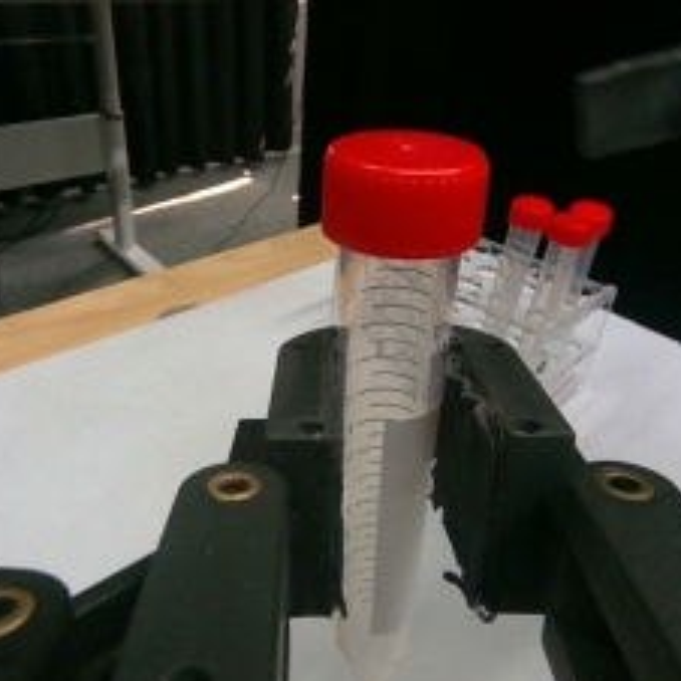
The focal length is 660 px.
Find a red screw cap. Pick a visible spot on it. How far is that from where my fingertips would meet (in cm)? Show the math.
Where the fingertips would meet: pixel (384, 406), depth ≈ 11.4 cm
Red screw cap: pixel (405, 176), depth ≈ 7.0 cm
Forward = object depth - fingertip depth = 7.0 - 11.4 = -4.4 cm
Right of the fingertips ≈ -0.1 cm
Down from the fingertips ≈ -2.7 cm
Distance = √(forward² + right² + down²) = √((-4.4)² + (-0.1)² + (-2.7)²) = 5.2 cm
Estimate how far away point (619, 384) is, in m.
0.432
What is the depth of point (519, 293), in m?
0.360
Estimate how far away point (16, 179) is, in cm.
162.6
